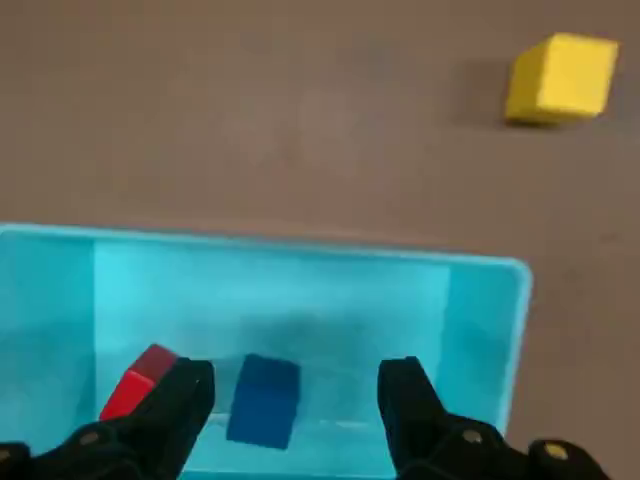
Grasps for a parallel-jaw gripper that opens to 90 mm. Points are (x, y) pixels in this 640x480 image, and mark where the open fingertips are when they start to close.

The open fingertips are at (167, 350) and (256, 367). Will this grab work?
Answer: No

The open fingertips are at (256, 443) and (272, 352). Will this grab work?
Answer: Yes

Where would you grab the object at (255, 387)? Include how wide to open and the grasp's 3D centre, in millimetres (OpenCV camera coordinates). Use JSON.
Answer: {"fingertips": [[222, 388], [307, 406]], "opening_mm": 70, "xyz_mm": [-47, 124, 312]}

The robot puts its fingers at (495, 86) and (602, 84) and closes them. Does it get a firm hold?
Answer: Yes

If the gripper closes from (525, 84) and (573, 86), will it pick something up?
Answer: No

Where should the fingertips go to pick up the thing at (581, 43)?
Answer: [[547, 32], [552, 141]]

